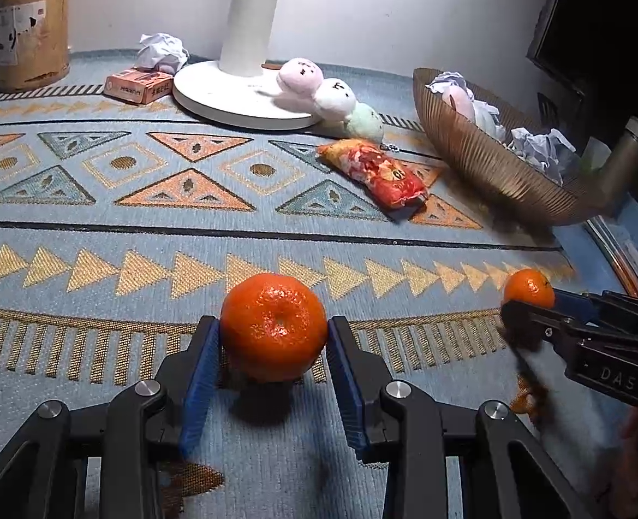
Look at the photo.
Which is farther out, the spot at pixel (410, 114) or the spot at pixel (105, 127)? Return JSON.
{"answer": "spot at pixel (410, 114)"}

Which of the two, the spot at pixel (492, 90) or the small box at pixel (137, 84), is further from the camera? Return JSON.
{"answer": "spot at pixel (492, 90)"}

Need the farther of the spot at pixel (482, 157) and the spot at pixel (528, 98) from the camera. Return JSON.
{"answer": "spot at pixel (528, 98)"}

Is it the spot at pixel (298, 55) or the spot at pixel (316, 438) that's closer to the camera? Return JSON.
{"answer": "spot at pixel (316, 438)"}

How far is it from the spot at pixel (482, 157) over to the spot at pixel (105, 127) in mm? Return JSON.
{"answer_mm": 311}

